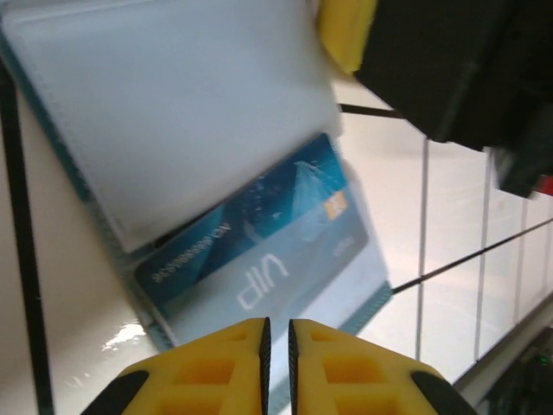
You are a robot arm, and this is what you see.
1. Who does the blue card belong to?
I can't tell who owns the card from this photo.
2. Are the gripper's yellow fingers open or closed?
Closed, or very nearly closed
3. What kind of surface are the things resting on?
A white tiled surface with dark lines
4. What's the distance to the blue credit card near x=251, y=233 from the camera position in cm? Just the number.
11.7
